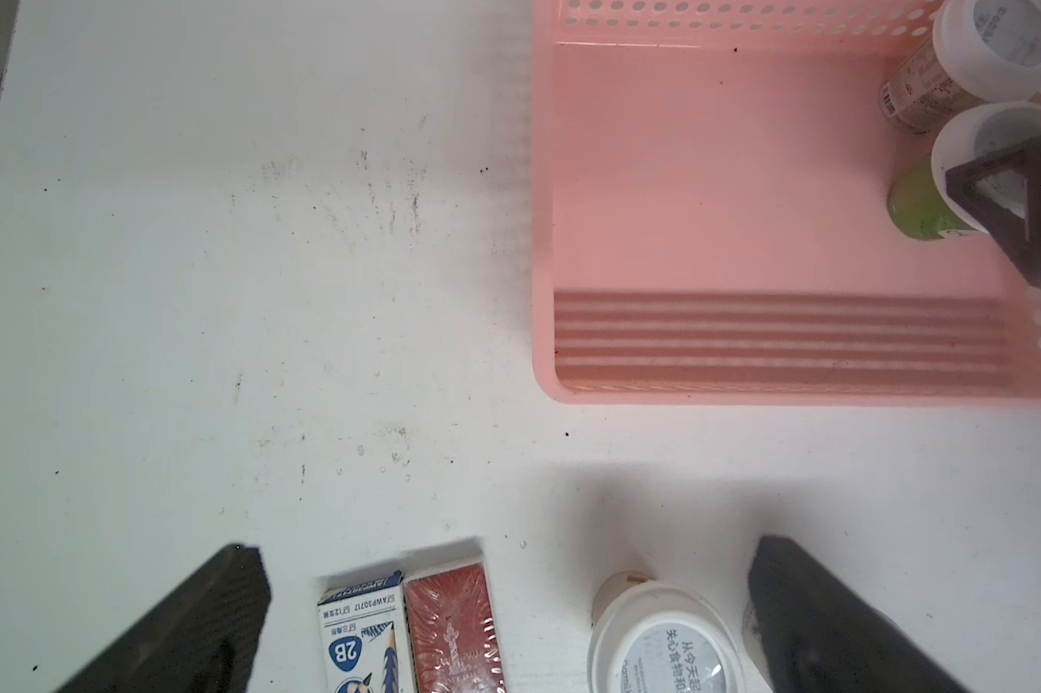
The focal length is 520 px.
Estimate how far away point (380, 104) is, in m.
0.371
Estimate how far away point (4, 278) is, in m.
0.340
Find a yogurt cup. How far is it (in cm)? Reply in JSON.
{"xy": [665, 671], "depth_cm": 23.7}
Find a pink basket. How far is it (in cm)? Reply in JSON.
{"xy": [731, 280], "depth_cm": 34.7}
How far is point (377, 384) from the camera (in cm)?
33.1
